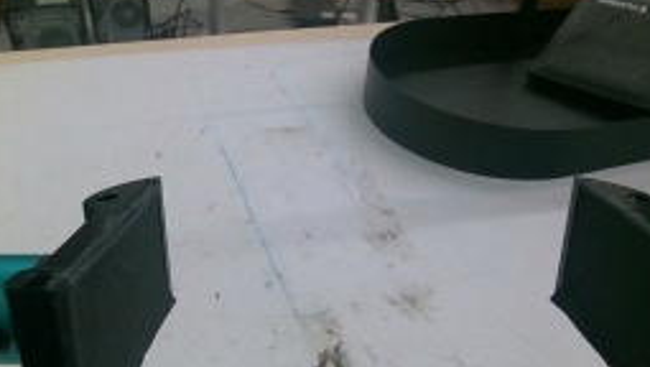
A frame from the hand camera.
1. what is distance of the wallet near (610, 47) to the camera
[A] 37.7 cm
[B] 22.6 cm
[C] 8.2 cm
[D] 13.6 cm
A
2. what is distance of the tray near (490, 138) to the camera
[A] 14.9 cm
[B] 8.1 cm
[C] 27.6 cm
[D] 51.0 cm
C
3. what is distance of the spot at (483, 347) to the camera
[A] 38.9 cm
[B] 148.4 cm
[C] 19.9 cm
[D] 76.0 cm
C
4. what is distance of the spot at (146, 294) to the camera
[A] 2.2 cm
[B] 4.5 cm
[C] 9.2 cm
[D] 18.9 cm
C
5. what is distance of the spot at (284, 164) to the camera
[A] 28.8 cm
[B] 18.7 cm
A
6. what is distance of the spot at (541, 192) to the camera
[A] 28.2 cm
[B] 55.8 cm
A
